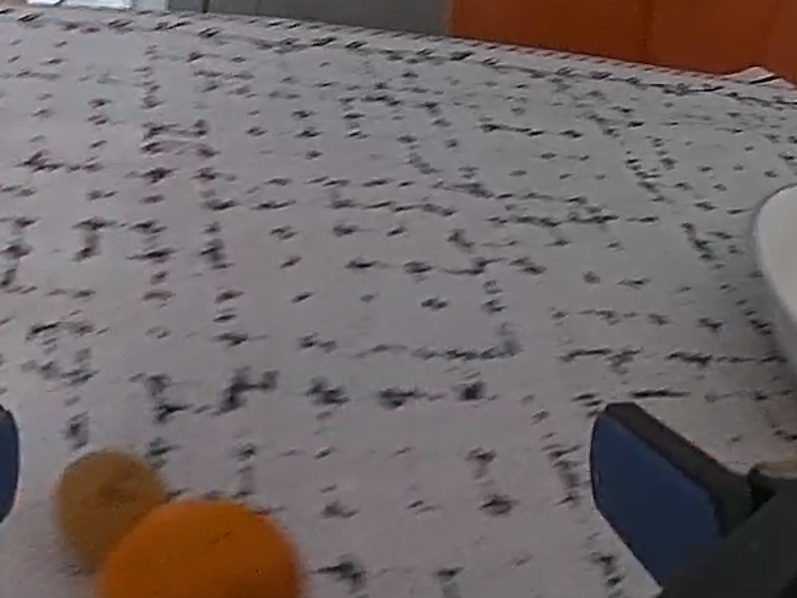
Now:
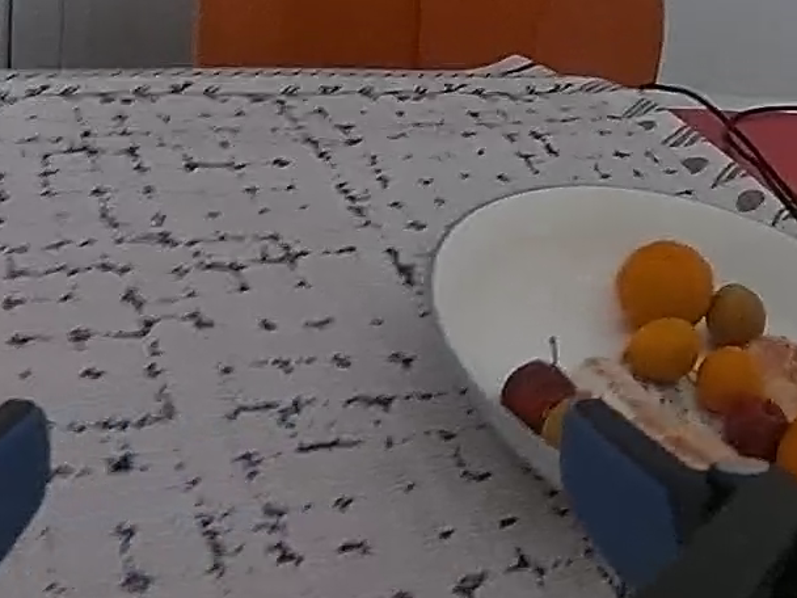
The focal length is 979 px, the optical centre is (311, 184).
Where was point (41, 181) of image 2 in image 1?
[347, 123]
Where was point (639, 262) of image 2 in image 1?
out of view
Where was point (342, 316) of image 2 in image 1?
[655, 279]
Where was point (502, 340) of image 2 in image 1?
out of view
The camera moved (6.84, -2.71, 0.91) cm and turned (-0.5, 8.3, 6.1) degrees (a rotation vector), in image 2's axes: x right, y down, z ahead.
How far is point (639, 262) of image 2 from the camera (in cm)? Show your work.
In image 1: out of view, so can't triangulate
Estimated depth ≈ 36.6 cm
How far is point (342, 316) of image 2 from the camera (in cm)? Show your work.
In image 1: (655, 279)
Lens distortion: too large to triangulate
Estimated depth ≈ 35.8 cm
